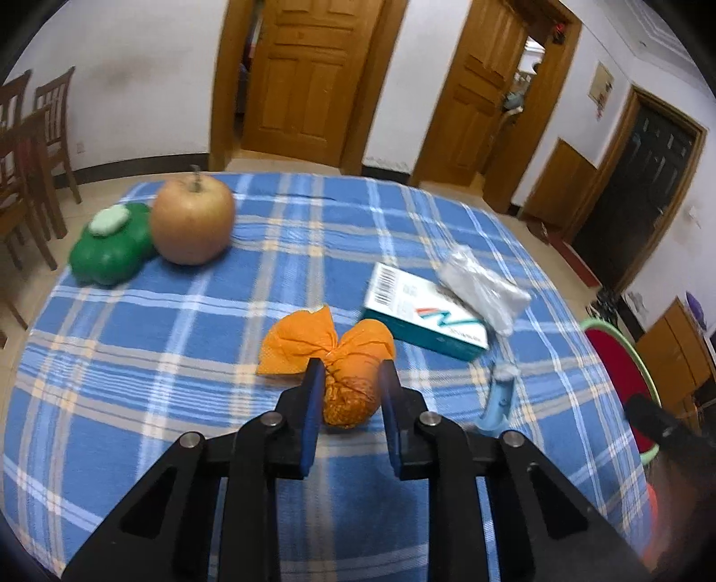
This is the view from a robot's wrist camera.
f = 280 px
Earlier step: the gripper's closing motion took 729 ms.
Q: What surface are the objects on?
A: They are on a table covered with a blue plaid cloth.
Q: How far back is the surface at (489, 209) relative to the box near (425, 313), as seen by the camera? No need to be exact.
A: About 1.89 m
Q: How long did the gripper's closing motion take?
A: The gripper's closing motion took 729 ms.
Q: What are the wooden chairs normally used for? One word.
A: Sitting
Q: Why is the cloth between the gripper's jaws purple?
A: The cloth between the gripper's jaws is orange, not purple.
